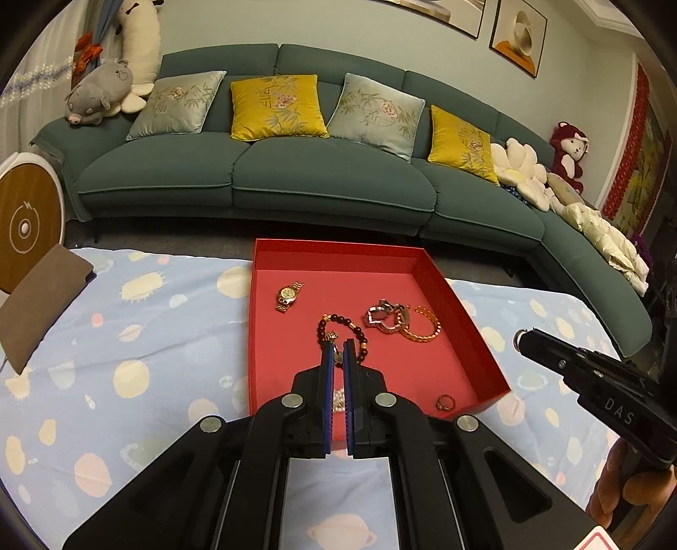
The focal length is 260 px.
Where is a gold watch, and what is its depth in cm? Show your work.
Position in the image: (289, 296)
Opposite edges: (279, 311), (294, 282)
Size in pixels = sqrt((294 - 279)^2 + (311 - 282)^2) = 33 px
Actual size ≈ 3.9 cm
Distance = focal length * actual size / size in pixels = 260 * 3.9 / 33 = 30.7 cm
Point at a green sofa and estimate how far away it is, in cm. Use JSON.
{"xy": [296, 178], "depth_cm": 75.3}
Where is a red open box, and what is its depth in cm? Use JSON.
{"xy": [466, 322], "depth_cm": 27.9}
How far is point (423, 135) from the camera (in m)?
1.138
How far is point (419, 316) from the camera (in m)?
0.331
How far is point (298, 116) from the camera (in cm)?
92.8
